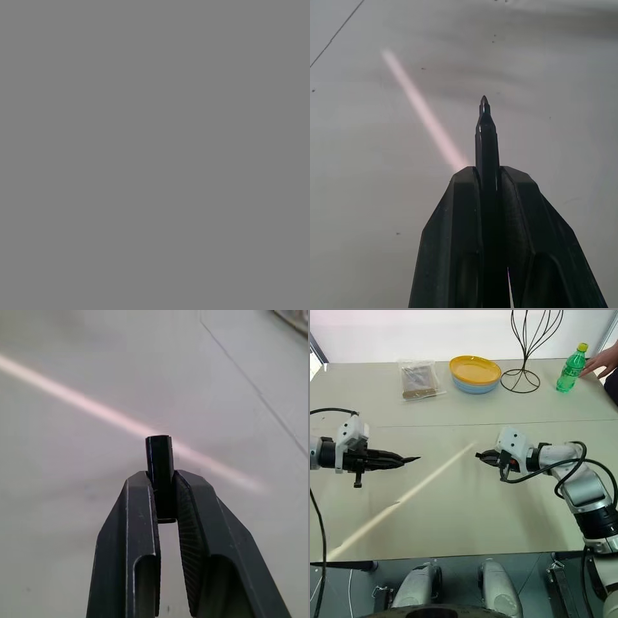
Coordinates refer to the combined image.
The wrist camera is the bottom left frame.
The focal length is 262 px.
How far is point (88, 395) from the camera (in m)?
0.234
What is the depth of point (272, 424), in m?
0.267
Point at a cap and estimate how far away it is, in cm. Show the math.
Location: (159, 464)
Edge pixels: (158, 435), (165, 519)
Size in pixels = sqrt((165 - 158)**2 + (519 - 435)**2) = 84 px
Physical size ~ 3.3 cm
Distance from the camera = focal length * physical size / size in pixels = 262 * 3.3 / 84 = 10.3 cm
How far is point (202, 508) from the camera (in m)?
0.069
